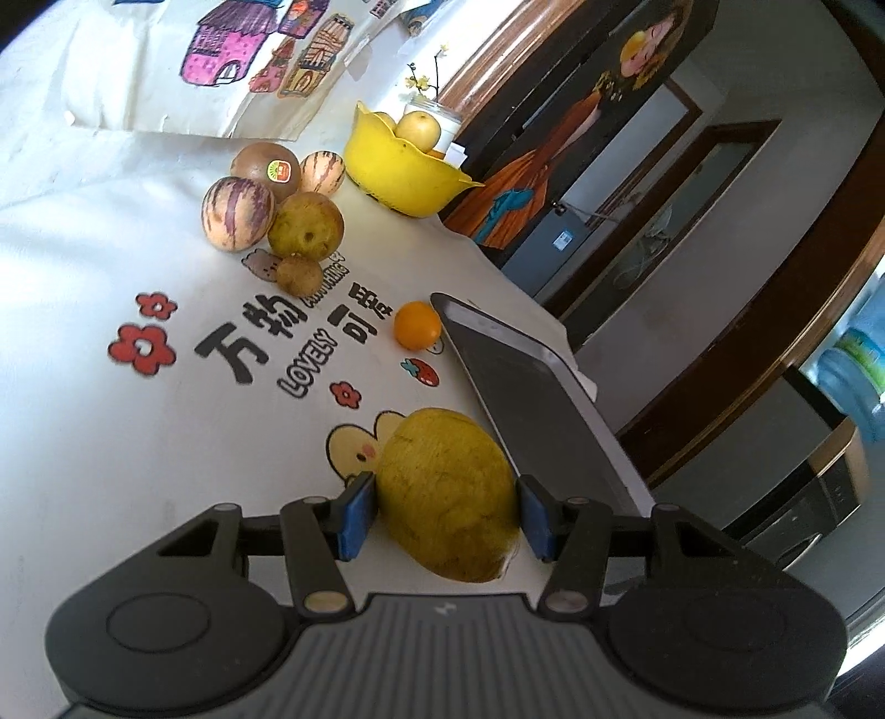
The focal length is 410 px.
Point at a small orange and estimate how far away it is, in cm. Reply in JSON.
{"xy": [418, 325], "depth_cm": 27.3}
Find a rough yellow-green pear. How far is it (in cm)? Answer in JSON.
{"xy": [448, 493], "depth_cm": 13.0}
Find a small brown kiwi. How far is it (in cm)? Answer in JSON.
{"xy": [299, 275], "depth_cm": 22.5}
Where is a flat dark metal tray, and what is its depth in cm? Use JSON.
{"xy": [531, 399], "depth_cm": 36.4}
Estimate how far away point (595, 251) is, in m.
2.36
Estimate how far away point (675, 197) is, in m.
2.03
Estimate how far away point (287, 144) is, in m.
0.40
